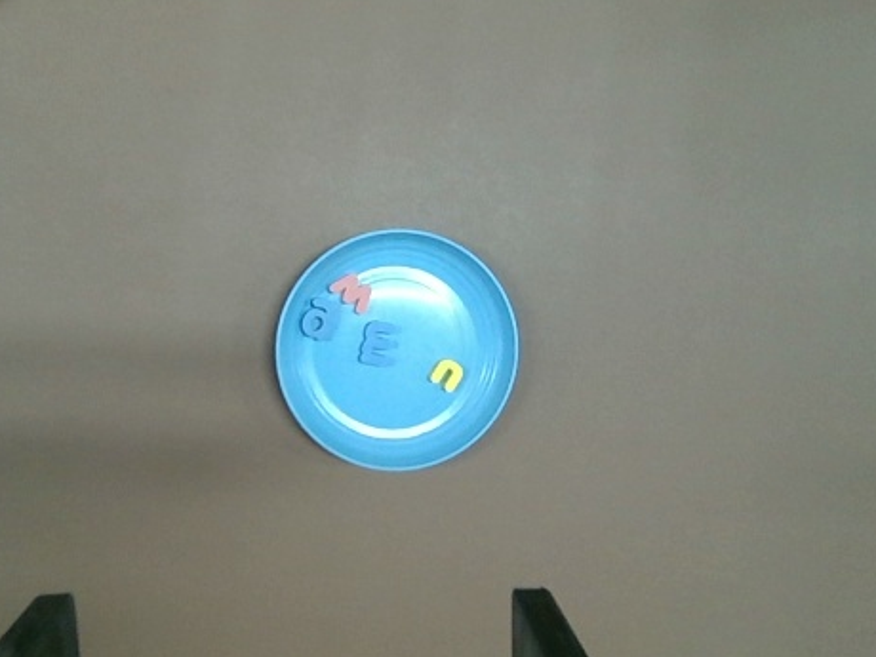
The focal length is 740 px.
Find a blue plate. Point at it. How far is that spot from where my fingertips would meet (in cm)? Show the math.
Where the fingertips would meet: pixel (296, 600), depth ~ 16.4 cm
Blue plate: pixel (398, 334), depth ~ 61.0 cm
Ahead = object depth - fingertip depth = 61.0 - 16.4 = 44.6 cm
Right of the fingertips ~ 5.5 cm
Down from the fingertips ~ -5.8 cm
Total distance = sqrt(ahead**2 + right**2 + down**2) = sqrt(44.6**2 + 5.5**2 + (-5.8)**2) = 45.3 cm
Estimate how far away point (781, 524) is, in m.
0.65
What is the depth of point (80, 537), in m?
0.62
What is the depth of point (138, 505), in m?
0.62
